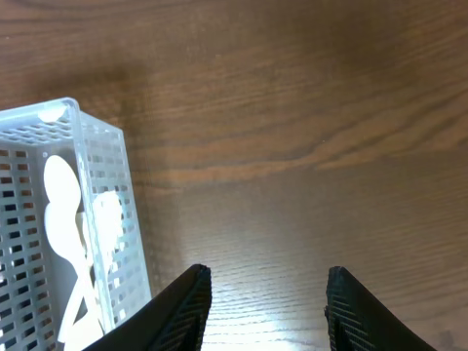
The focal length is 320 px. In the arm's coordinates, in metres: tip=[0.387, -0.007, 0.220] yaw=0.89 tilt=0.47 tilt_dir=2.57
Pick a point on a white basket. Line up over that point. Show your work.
White basket: pixel (18, 279)
Where the gripper would land: (281, 217)
Offset right in the picture ≈ -0.253 m
Offset up in the picture ≈ -0.058 m
Picture right, in the arm's axes = (cos(yaw), sin(yaw)) = (cos(0.89), sin(0.89)) = (0.629, 0.777)
Picture up, in the arm's axes = (-sin(yaw), cos(yaw)) = (-0.777, 0.629)
Move = offset right · picture right + offset up · picture up = -0.253 · (0.629, 0.777) + (-0.058) · (-0.777, 0.629) = (-0.114, -0.233) m
Goal = tip + move = (0.387, -0.007) + (-0.114, -0.233) = (0.273, -0.240) m
Length of the move = √((-0.114)² + (-0.233)²) = 0.259 m
Lined up already (within 0.02 m)? 0.259 ≥ 0.02, so no
